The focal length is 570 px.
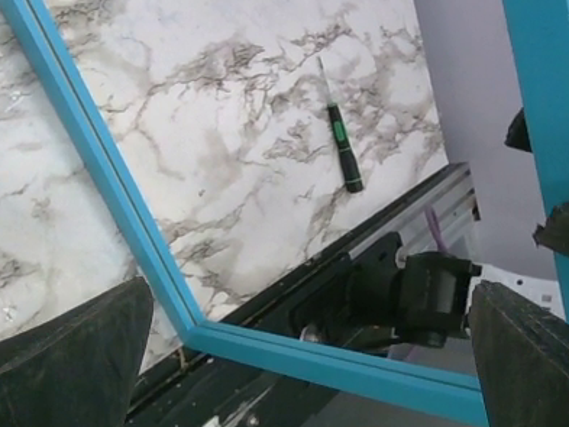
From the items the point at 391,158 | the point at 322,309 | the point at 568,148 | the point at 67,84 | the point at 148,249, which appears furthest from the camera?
the point at 391,158

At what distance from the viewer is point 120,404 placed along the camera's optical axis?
0.425ft

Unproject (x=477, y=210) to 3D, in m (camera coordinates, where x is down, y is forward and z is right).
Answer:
(-0.004, 0.826, 0.288)

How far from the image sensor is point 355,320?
1.953ft

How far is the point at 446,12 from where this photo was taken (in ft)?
2.40

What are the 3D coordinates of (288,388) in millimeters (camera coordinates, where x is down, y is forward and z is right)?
(168, 543, 5)

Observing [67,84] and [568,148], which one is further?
[67,84]

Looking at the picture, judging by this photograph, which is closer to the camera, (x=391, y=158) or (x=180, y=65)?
(x=180, y=65)

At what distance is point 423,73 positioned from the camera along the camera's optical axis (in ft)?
2.43

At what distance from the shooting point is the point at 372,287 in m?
0.58

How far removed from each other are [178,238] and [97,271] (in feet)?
0.24

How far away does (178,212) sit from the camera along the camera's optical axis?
18.34 inches

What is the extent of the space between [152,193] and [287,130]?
0.533ft

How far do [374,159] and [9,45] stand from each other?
398 mm

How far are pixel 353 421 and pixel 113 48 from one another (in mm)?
445

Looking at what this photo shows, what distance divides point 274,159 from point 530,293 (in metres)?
0.26

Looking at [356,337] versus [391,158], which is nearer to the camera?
[356,337]

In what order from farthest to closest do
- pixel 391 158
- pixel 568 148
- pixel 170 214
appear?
1. pixel 391 158
2. pixel 170 214
3. pixel 568 148

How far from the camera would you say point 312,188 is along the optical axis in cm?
58.0

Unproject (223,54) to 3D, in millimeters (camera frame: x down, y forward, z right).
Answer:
(-138, 502, -52)

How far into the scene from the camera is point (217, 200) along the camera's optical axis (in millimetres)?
494

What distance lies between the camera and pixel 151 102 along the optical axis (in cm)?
45.0

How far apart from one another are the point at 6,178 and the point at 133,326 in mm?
279
